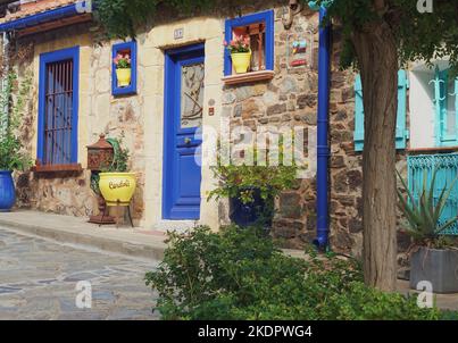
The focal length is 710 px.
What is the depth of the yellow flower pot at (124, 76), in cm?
969.5
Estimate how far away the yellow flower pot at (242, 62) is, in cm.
819.5
